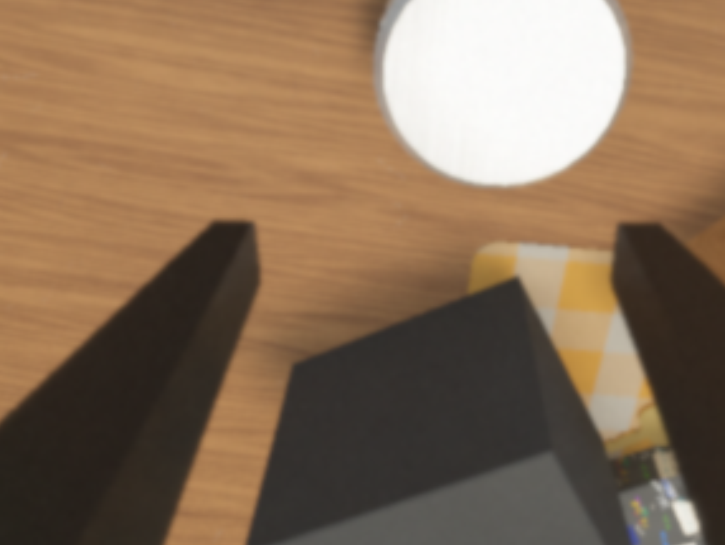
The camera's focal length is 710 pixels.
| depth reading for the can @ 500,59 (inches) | 8.5 |
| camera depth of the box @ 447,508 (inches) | 9.4 |
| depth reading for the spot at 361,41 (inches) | 10.0 |
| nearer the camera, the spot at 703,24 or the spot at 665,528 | spot at 703,24 |
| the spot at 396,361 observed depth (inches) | 11.8 |
